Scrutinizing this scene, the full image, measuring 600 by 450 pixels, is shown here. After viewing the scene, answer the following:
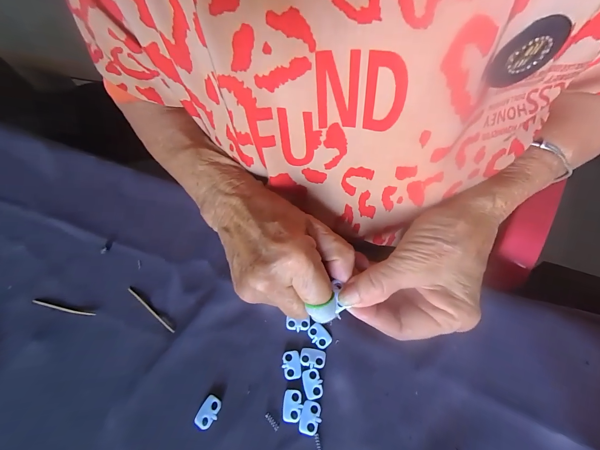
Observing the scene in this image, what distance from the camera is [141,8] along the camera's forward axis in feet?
0.55

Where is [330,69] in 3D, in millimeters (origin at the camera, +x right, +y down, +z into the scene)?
(16, -81, 146)

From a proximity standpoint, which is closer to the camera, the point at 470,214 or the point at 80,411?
the point at 470,214

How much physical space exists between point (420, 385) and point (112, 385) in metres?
0.22

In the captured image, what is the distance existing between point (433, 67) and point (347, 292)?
0.448ft

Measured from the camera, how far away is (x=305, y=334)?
216 mm

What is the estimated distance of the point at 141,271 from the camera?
0.820 ft

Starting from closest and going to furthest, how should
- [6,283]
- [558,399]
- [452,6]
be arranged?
[452,6]
[558,399]
[6,283]

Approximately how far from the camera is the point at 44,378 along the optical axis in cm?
21.2

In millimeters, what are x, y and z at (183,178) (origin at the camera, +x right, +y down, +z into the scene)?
(-98, -39, 235)

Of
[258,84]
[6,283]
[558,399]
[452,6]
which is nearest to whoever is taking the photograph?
[452,6]

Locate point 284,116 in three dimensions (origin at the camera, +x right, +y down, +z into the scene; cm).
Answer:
(-0.9, -6.7, 17.2)

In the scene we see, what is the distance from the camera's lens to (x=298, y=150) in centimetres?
19.0

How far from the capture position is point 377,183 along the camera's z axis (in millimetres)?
192

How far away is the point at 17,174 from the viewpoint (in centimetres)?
51.4

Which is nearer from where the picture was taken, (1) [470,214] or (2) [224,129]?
(1) [470,214]

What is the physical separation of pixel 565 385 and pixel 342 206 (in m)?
0.20

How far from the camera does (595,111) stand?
0.20 m

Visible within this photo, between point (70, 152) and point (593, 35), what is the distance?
46.9 centimetres

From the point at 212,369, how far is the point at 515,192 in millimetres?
243

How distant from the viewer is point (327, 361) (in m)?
0.20

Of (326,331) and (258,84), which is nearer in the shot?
(258,84)

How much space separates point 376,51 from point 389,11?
0.054 feet
